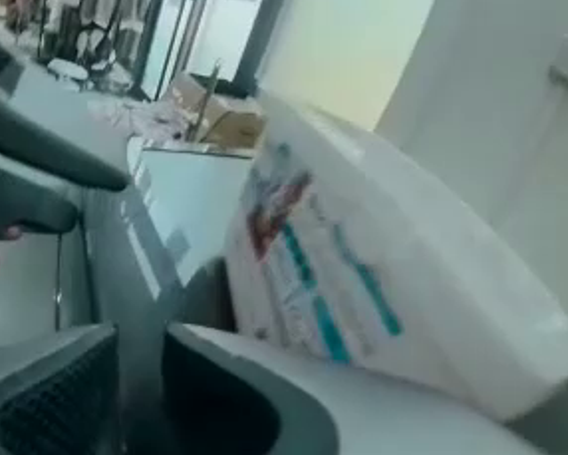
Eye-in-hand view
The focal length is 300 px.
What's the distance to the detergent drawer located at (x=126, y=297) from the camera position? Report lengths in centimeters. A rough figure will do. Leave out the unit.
13
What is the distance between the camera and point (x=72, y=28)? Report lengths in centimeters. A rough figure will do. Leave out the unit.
226
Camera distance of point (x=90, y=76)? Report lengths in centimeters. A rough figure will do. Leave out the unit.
228
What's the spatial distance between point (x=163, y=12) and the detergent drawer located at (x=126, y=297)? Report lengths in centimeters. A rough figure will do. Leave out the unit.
297
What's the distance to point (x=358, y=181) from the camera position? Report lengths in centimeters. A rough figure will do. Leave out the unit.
9
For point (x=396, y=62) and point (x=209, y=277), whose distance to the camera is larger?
point (x=396, y=62)
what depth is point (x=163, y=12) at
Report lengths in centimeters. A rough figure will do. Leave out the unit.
217
